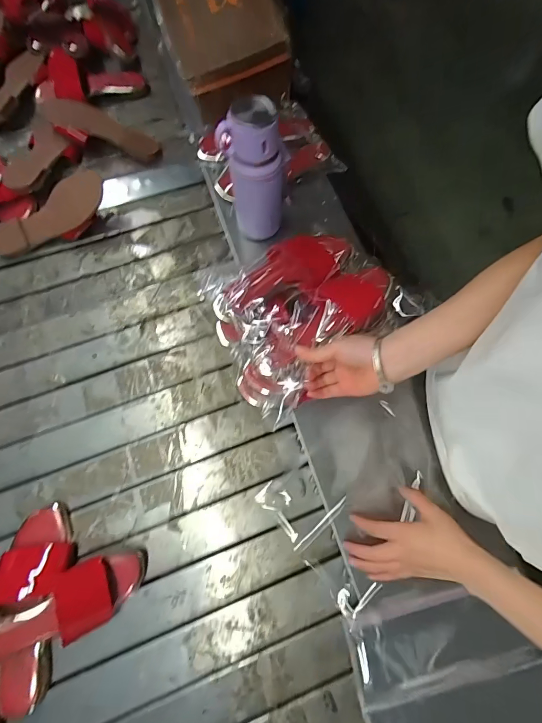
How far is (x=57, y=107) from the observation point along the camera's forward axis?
70.2 centimetres

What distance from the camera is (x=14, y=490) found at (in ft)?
1.877

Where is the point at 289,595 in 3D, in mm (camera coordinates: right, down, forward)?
(28, 332, 527)

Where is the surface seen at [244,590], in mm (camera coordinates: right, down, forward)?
(-37, 327, 532)

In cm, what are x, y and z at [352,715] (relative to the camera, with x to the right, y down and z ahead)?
(10.9, 46.2, 49.0)

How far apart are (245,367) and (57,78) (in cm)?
80.7

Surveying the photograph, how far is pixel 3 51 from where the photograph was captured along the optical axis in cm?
78.0

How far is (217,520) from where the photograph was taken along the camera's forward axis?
559 millimetres

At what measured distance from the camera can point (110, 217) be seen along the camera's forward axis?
703mm

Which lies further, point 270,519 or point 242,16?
point 242,16

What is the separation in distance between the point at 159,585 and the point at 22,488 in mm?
259

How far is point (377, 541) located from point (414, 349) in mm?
272

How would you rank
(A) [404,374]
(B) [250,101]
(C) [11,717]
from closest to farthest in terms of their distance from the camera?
1. (A) [404,374]
2. (B) [250,101]
3. (C) [11,717]

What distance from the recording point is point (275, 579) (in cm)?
53.3

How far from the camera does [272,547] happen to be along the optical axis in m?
0.547

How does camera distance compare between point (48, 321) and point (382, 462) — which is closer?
point (382, 462)

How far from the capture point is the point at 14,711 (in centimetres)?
48.7

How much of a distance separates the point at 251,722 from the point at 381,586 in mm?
239

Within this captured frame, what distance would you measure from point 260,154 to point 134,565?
2.018 feet

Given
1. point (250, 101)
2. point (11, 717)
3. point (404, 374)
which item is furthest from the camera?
point (11, 717)

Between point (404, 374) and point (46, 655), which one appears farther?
point (46, 655)

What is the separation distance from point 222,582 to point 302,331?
0.385 metres

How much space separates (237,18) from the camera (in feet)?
2.253
